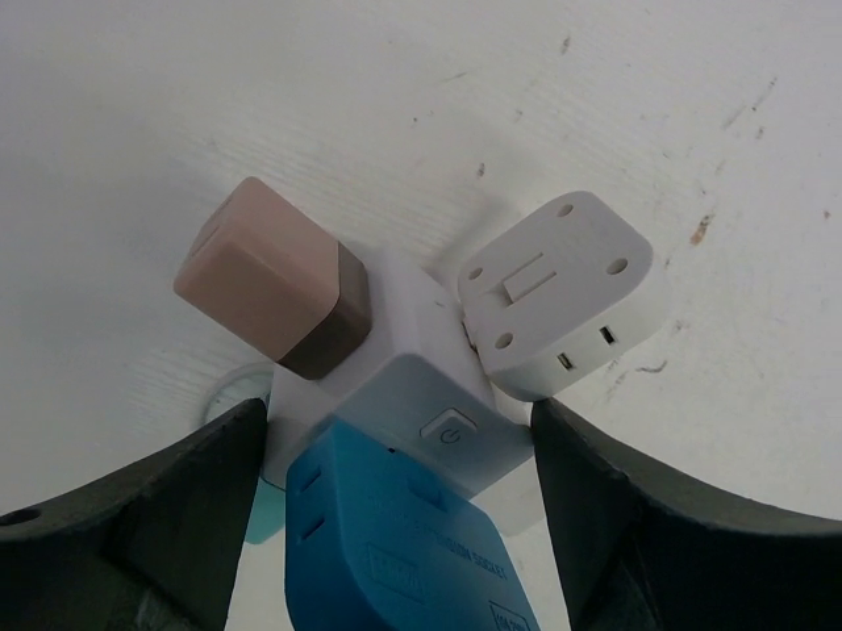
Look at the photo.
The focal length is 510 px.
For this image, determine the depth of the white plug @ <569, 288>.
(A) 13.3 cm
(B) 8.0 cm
A
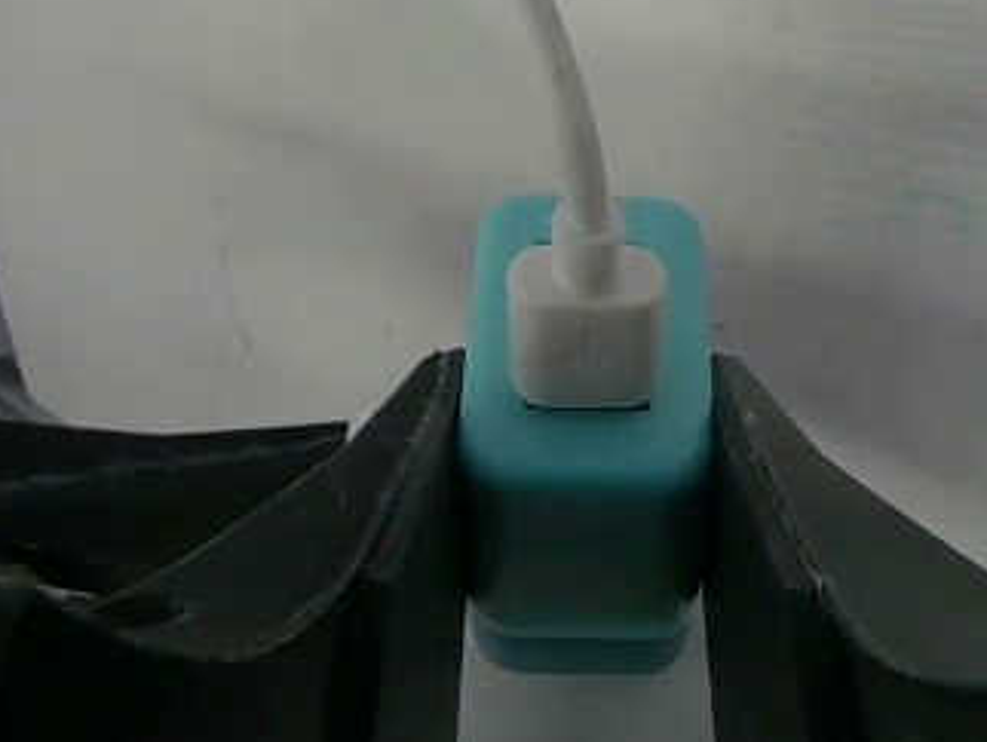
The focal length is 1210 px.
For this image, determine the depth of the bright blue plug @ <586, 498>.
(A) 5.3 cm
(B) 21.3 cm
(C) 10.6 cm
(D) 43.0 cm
C
